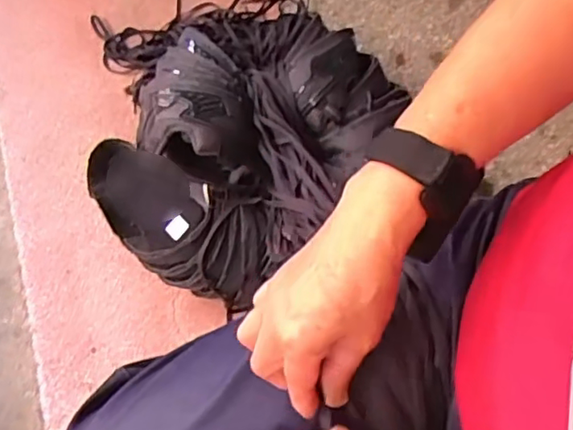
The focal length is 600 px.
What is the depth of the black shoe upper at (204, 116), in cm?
75.7
